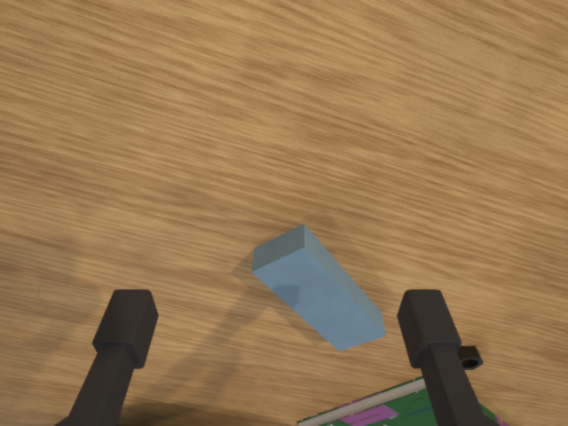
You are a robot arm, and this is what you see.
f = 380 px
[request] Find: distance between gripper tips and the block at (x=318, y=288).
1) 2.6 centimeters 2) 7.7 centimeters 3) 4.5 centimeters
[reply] 2
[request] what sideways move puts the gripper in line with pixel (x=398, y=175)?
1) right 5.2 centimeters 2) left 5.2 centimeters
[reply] 1
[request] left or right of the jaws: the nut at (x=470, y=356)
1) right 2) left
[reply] 1
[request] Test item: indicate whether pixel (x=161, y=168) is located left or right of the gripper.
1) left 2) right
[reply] 1
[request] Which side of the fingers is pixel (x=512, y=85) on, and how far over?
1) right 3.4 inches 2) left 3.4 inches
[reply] 1
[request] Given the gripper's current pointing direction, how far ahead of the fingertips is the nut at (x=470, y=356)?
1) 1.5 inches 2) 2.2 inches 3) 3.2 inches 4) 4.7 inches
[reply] 2
